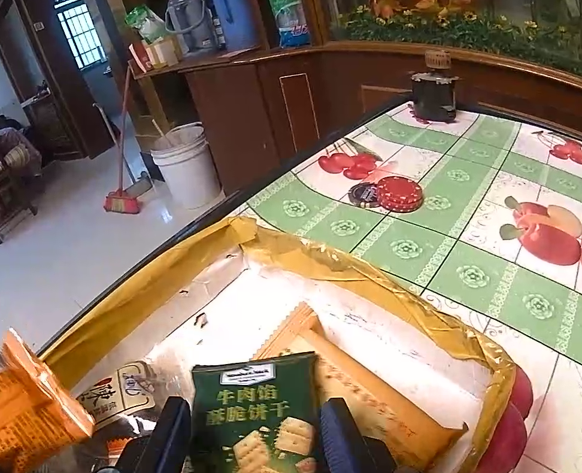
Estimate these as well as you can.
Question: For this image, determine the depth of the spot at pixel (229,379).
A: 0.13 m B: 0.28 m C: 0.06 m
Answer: A

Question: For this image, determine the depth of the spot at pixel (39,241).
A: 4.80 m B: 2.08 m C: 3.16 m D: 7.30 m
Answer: B

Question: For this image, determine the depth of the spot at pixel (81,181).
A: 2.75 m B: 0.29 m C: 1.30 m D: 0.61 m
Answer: A

